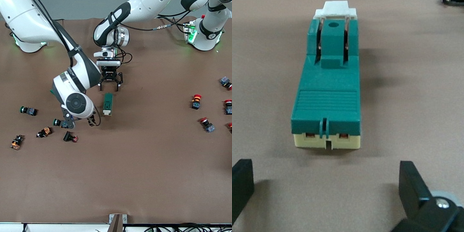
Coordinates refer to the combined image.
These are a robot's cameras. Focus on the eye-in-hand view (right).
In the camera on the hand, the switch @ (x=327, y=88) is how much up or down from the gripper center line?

56 mm up

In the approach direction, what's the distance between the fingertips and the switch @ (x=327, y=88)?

about 14 mm

